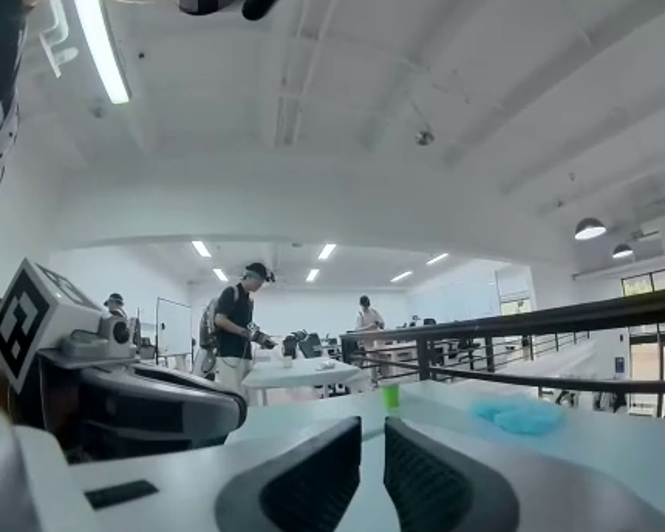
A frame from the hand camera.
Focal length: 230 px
Prompt: Is point 378,104 at less than 460 centimeters from the camera? Return a boolean.
Response: true

Prompt: How far from the camera would you say point 466,311 is? Reply in plain English.
Response: I'd say 481 centimeters.

Prompt: Which has the larger distance to the camera, point 245,435 or point 588,294? Reply in plain English.
Response: Point 588,294 is further.

Prompt: Along the viewing direction, how far away is point 288,223? Reply in plain English.
Response: Looks like 292 centimeters.

